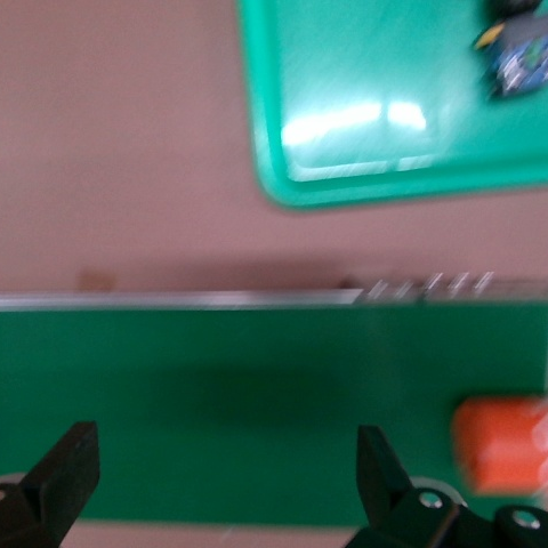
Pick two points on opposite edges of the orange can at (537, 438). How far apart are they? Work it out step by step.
Real size ≈ 4.9 cm
Opposite edges: (537, 400), (537, 493)
Size in pixels = 493 - 400 = 93 px
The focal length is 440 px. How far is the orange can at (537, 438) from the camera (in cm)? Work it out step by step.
Depth = focal length · real size / size in pixels = 440 · 4.9 / 93 = 23.2 cm
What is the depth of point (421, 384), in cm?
25.5
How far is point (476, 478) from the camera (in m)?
0.235
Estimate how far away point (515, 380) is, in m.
0.252
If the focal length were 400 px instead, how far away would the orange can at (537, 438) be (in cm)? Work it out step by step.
Depth = focal length · real size / size in pixels = 400 · 4.9 / 93 = 21.1 cm
